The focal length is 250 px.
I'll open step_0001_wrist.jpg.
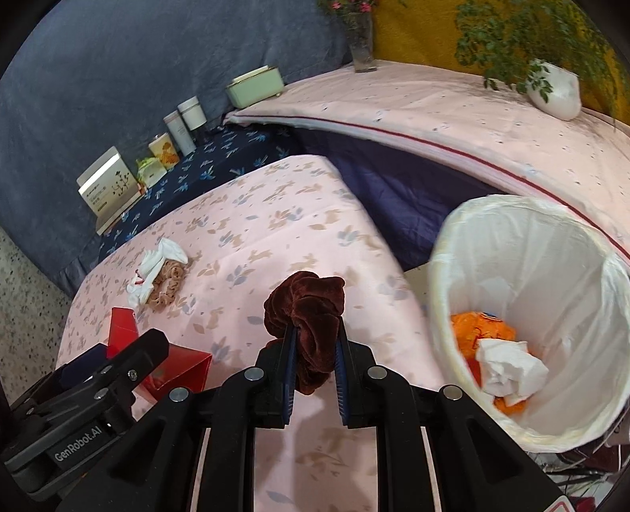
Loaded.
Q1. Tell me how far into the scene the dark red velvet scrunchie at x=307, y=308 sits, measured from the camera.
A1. 4.4 inches

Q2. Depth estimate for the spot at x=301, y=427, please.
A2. 5.7 inches

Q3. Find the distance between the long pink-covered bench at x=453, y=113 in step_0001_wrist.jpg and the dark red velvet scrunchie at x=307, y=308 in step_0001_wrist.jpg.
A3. 17.0 inches

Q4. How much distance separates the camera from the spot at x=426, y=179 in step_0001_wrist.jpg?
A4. 20.0 inches

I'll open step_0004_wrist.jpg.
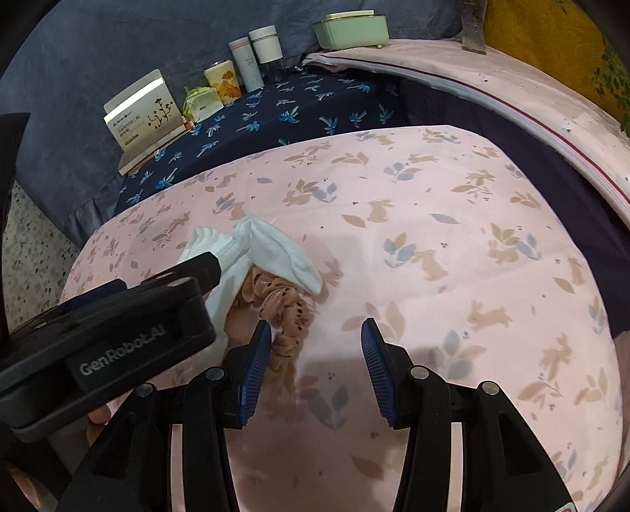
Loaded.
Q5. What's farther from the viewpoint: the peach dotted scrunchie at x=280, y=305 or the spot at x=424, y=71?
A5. the spot at x=424, y=71

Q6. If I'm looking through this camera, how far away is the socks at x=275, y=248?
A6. 5.3 inches

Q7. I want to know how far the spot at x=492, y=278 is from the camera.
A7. 4.8 inches

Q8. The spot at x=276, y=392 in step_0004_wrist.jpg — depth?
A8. 4.6 inches

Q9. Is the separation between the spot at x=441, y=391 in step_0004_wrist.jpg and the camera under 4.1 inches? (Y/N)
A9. Y

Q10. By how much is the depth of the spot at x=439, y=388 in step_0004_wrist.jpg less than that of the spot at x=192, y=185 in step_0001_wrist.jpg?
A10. 20.5 inches

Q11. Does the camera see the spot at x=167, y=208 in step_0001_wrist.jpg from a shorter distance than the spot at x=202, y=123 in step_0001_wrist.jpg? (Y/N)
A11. Y

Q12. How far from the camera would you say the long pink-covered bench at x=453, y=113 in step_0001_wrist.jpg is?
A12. 13.1 inches

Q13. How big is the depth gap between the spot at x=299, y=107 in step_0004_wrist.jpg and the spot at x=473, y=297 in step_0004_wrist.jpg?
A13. 12.2 inches

